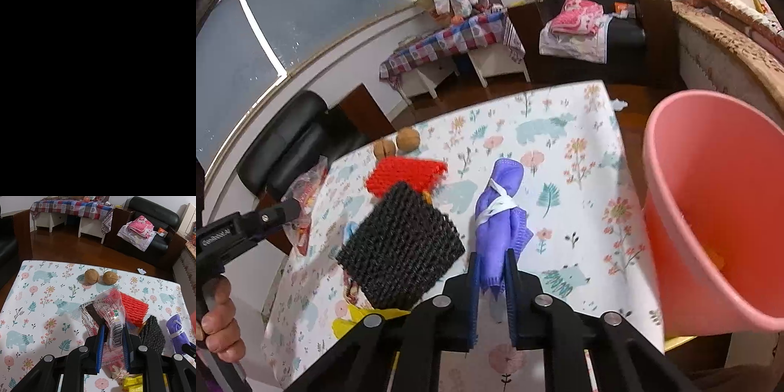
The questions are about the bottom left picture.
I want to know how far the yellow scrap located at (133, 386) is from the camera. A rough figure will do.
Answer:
Roughly 13 centimeters.
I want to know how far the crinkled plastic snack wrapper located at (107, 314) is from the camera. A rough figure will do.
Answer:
Roughly 12 centimeters.
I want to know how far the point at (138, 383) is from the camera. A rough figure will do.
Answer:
Roughly 14 centimeters.
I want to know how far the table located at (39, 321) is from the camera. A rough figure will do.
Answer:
Roughly 21 centimeters.
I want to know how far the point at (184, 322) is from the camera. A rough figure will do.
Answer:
Roughly 26 centimeters.
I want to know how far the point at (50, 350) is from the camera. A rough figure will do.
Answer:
Roughly 18 centimeters.
